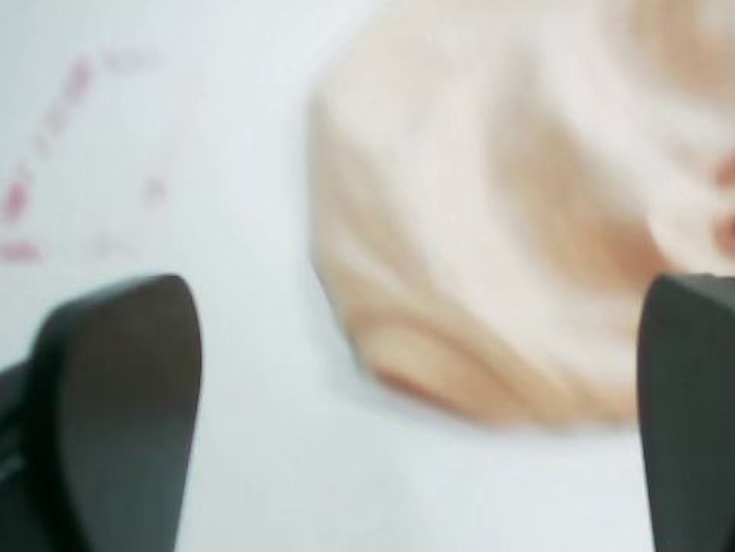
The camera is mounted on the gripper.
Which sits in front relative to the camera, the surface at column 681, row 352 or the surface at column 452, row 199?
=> the surface at column 681, row 352
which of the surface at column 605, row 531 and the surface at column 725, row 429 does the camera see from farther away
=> the surface at column 605, row 531
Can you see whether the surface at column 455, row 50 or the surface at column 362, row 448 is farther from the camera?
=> the surface at column 455, row 50
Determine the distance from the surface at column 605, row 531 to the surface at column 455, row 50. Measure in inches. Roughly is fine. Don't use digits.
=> ten inches
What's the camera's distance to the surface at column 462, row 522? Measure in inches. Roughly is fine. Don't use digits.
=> nine inches
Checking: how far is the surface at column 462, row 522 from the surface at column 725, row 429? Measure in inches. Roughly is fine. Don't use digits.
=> seven inches
